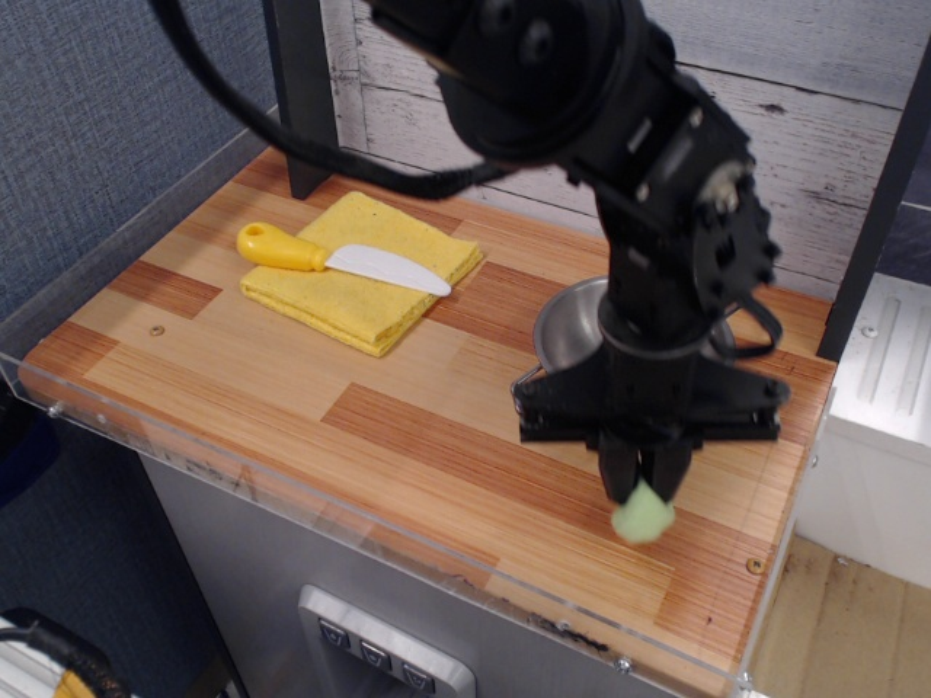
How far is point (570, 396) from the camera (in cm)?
34.2
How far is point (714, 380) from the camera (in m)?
0.341
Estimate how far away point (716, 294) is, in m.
0.278
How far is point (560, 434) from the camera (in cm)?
35.8
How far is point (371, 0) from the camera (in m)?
0.173
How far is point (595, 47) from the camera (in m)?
0.177
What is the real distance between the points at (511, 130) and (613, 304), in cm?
13.0
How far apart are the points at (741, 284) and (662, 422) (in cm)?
7.0
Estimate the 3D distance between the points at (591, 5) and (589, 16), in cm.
0.2
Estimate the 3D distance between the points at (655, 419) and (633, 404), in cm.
1.0
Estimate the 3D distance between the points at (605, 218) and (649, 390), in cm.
7.0
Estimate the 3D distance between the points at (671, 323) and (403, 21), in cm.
15.3
